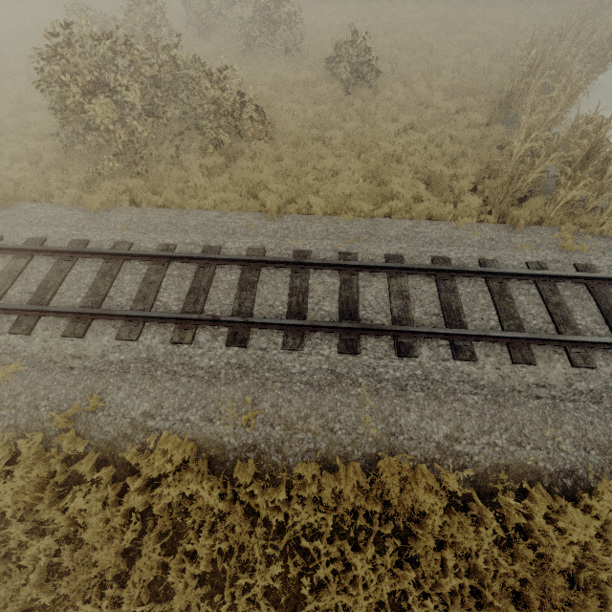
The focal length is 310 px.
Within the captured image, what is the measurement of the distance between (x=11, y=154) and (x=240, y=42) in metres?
10.4

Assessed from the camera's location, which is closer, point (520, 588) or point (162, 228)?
point (520, 588)

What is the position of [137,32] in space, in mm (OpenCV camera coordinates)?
(-6571, -10630, 11914)

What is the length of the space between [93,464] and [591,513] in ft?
25.5

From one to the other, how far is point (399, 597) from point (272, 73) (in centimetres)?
1709

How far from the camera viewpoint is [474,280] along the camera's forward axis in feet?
21.4

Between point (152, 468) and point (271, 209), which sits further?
point (271, 209)

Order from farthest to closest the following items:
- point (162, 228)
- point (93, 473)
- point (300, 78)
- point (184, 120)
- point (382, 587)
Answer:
1. point (300, 78)
2. point (184, 120)
3. point (162, 228)
4. point (93, 473)
5. point (382, 587)

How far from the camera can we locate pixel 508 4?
19.6 m

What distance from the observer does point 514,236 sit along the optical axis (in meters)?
7.50

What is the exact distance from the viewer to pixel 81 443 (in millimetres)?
4984

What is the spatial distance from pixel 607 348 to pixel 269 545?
22.0 feet

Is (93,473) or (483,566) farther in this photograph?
(93,473)

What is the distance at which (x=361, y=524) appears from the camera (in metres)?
4.56

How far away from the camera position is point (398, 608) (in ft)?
13.8

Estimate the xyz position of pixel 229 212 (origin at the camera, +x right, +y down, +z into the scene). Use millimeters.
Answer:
(-2026, -2454, 8055)

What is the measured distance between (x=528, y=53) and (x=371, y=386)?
1465cm

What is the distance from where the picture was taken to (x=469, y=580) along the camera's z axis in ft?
13.7

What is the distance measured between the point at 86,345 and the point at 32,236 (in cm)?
375

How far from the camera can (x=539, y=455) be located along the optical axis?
482 cm

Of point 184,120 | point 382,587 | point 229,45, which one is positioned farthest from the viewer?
point 229,45

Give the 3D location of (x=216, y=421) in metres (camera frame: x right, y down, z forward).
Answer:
(-1.48, 1.91, 5.07)

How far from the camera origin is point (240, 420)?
499 cm
